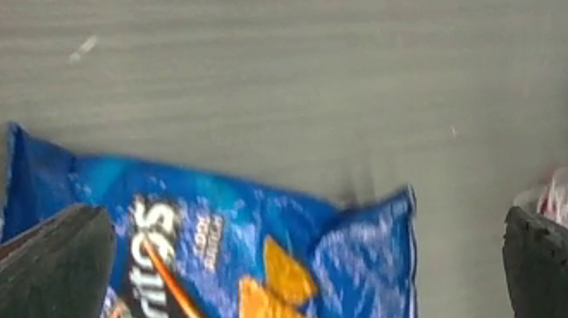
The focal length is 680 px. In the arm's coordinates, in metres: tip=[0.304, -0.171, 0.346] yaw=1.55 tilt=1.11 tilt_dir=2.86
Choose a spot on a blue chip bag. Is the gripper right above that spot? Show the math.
Blue chip bag: at (260, 303)
Where the gripper would land: (77, 246)
Gap right in the image ≈ 0.118 m
Gap up in the image ≈ -0.039 m
Image right, in the arm's axes = (cos(yaw), sin(yaw)) = (cos(1.55), sin(1.55)) = (0.021, 1.000)
Image up, in the arm's axes = (-sin(yaw), cos(yaw)) = (-1.000, 0.021)
Move = gap right × image right + gap up × image up = 0.118 × (0.021, 1.000) + (-0.039) × (-1.000, 0.021) = (0.041, 0.117) m
Target = tip + move = (0.304, -0.171) + (0.041, 0.117) = (0.345, -0.054) m
Length of the move = √(0.041² + 0.117²) = 0.124 m
Lined up (within 0.02 m)? 0.124 ≥ 0.02, so no
